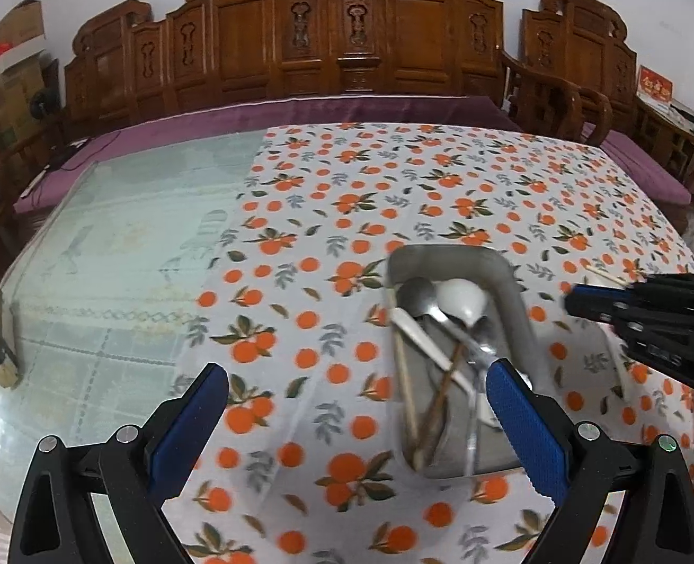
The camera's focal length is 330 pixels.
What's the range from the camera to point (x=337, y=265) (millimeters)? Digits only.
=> 366
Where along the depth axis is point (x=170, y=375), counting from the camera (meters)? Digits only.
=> 0.280
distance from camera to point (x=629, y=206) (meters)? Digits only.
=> 0.451
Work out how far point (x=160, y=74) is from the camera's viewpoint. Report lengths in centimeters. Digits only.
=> 104.5
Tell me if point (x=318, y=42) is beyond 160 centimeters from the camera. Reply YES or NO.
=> NO
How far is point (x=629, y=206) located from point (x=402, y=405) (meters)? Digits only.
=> 0.601
